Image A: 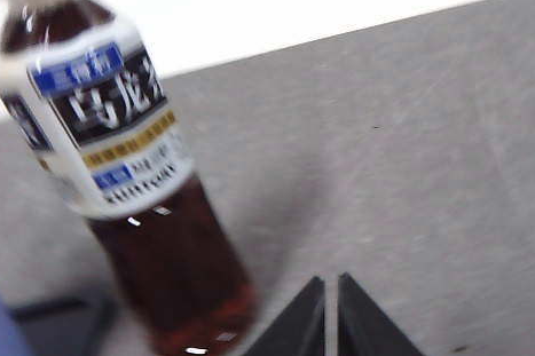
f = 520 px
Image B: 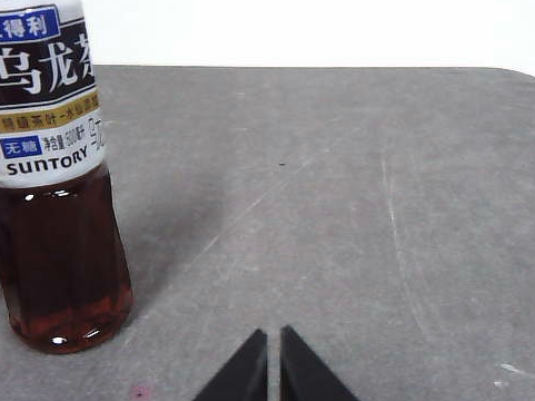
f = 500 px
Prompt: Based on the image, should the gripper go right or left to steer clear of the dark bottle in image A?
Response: Right.

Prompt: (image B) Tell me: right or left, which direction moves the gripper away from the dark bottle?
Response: Right.

